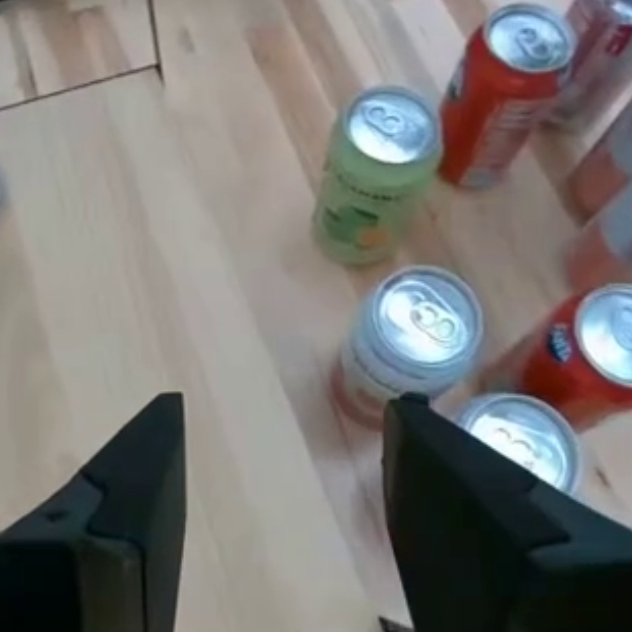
Please work out how wide the silver-topped can near (386, 139) is.
a. 123 millimetres b. 60 millimetres
Answer: b.
How wide do my fingers need to spread to hold the silver can near (412, 343)?
a. 60 millimetres b. 117 millimetres
Answer: a.
From the camera, how far is the silver can near (412, 343)?
a. 327 millimetres b. 611 millimetres c. 1143 millimetres d. 2138 millimetres
Answer: a.
Along the viewing direction, how far away is the silver-topped can near (386, 139)?
a. 178 millimetres b. 372 millimetres
Answer: b.
